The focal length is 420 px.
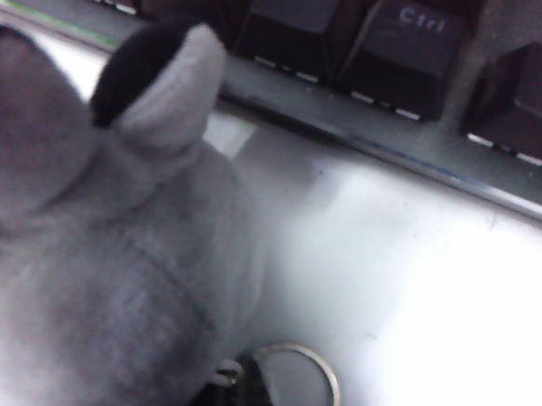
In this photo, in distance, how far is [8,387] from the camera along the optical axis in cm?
6.1

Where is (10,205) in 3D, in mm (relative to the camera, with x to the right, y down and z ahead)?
(-32, 0, 52)

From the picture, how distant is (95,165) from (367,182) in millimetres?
72

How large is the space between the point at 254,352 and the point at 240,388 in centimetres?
1.4

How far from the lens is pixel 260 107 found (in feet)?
0.379

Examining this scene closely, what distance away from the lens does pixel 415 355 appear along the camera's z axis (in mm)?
102

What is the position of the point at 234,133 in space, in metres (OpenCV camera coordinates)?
(-0.010, -0.019, 0.115)

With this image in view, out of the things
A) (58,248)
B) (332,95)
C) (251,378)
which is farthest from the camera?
(332,95)

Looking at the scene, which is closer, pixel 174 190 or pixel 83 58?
pixel 174 190

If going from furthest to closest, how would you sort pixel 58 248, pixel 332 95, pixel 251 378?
pixel 332 95
pixel 251 378
pixel 58 248

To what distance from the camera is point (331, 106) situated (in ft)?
0.373

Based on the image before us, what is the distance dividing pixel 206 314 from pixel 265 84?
6.6cm

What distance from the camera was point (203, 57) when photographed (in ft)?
0.235

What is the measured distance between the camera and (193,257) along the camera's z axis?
75mm

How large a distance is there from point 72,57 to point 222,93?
0.149ft

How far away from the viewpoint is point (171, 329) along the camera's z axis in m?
0.070

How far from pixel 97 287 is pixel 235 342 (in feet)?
0.154

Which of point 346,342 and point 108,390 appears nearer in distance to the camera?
point 108,390

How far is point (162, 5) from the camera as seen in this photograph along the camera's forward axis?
0.337ft

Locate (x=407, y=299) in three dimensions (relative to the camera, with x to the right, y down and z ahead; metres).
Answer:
(0.034, 0.024, 0.104)

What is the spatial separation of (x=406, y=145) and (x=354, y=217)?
0.024m

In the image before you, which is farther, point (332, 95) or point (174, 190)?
point (332, 95)

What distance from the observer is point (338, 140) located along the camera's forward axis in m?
0.113
